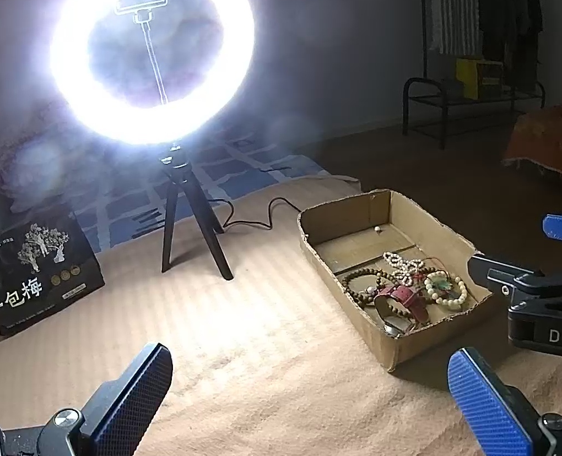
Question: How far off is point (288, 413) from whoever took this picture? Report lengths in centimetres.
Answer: 29.7 cm

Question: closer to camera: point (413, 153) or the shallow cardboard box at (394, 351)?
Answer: the shallow cardboard box at (394, 351)

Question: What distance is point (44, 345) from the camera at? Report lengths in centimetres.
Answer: 40.8 cm

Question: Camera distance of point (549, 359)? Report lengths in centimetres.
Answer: 27.6 cm

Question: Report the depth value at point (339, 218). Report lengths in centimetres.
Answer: 52.0 cm

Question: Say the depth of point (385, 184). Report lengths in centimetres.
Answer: 142.1 cm

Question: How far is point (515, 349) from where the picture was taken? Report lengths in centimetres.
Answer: 30.2 cm

